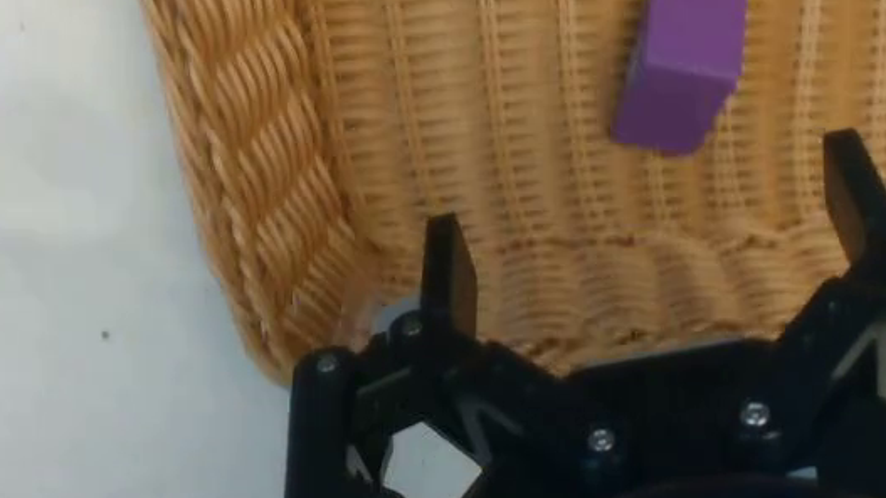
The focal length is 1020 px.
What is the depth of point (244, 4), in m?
0.296
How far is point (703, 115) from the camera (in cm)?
31.7
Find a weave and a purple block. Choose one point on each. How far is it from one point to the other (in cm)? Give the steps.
Weave: at (256, 148), depth ≈ 30.4 cm
Purple block: at (680, 54), depth ≈ 30.1 cm
Offset across the image ≈ 12.8 cm
Depth offset = 30.4 − 30.1 = 0.3 cm
Straight-line distance = √(offset across the image² + depth offset²) = √(12.8² + 0.3²) = 12.8 cm
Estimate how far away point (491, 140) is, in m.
0.339
